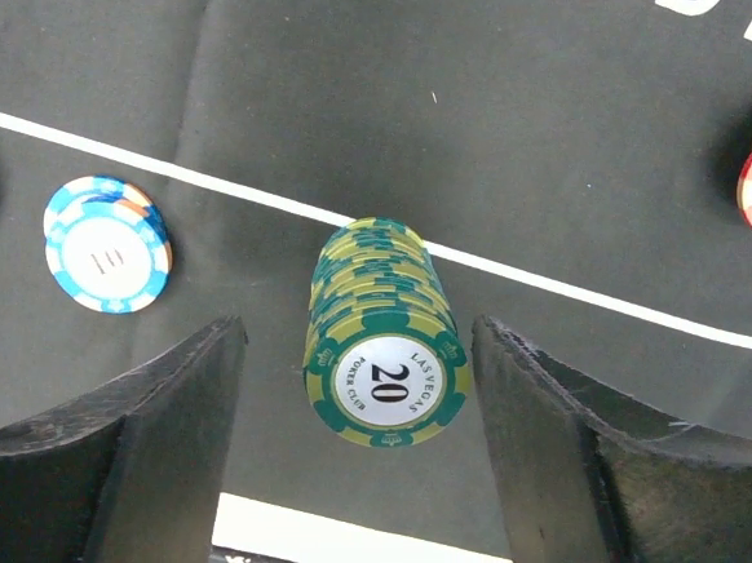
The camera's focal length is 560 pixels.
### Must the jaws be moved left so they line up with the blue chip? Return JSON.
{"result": true}

